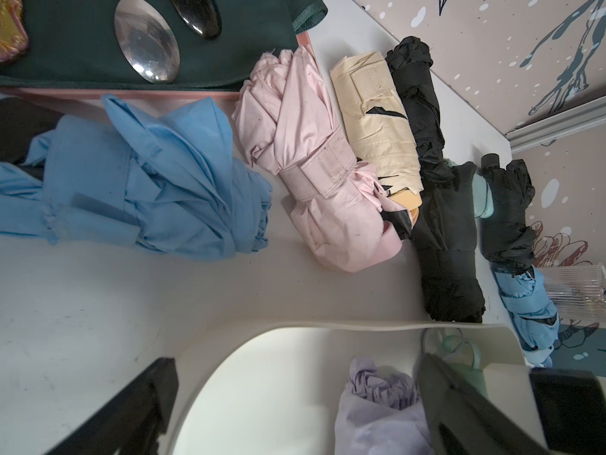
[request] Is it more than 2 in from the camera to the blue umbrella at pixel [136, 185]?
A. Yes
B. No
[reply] A.
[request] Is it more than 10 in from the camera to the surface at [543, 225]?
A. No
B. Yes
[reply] B.
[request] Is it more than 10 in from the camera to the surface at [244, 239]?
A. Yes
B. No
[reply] B.
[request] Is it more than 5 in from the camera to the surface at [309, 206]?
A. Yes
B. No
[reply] A.
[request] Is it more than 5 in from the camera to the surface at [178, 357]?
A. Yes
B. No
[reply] A.
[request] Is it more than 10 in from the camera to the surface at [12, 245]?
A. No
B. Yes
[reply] A.
